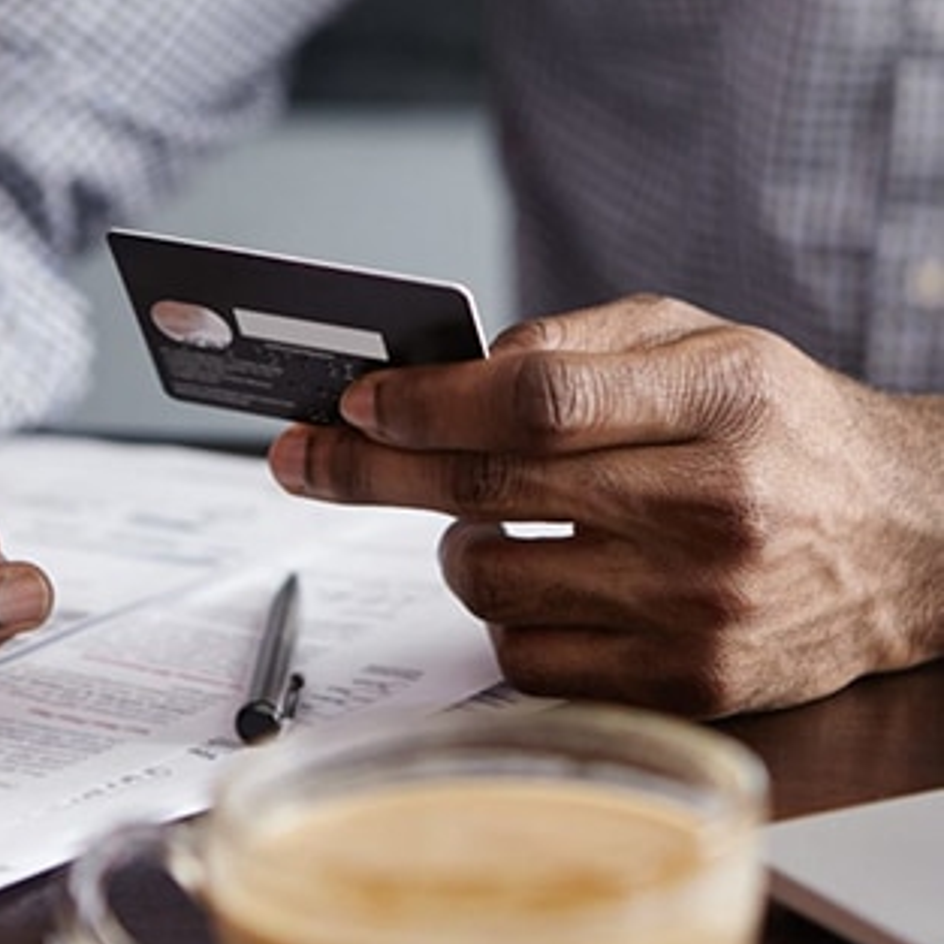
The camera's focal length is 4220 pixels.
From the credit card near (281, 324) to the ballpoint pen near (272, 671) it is 0.09 metres.
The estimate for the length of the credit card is 0.08 metres.
